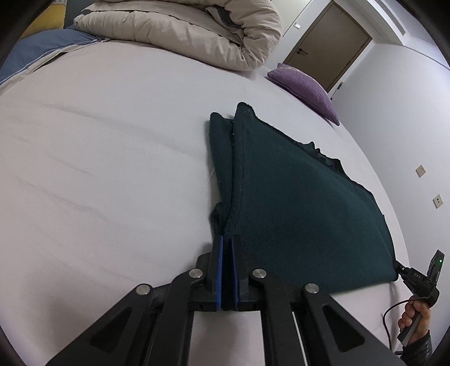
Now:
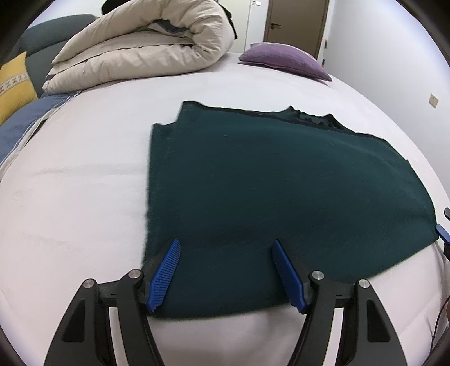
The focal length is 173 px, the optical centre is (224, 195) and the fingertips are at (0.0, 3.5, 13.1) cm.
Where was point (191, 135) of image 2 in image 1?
[253, 141]
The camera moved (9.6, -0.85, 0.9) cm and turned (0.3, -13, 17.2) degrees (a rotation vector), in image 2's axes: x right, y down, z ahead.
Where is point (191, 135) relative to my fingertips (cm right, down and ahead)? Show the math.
Match in image 1: (253, 141)
Lens distortion: small
With the camera's turn undone = (253, 141) rotated by (-0.3, 13, -17.2) degrees = (276, 126)
Parallax in x = 276 - 191 = 85 px
Pixels from centre = 276 - 224 = 52 px
Depth = (focal length * move right - pixels from centre * move ahead) / parallax = (173 * 9.6 - 52 * 0.9) / 85 = (1660.8 - 46.8) / 85 = 1614 / 85 = 19.0 cm
Right of the camera ≈ -3.9 cm
Down from the camera ≈ -6.9 cm
Offset = (right, down, depth) - fingertips = (-3.9, -6.9, 19.0) - (0.0, 3.5, 13.1) = (-3.9, -10.4, 5.9) cm
Between the fingers? no
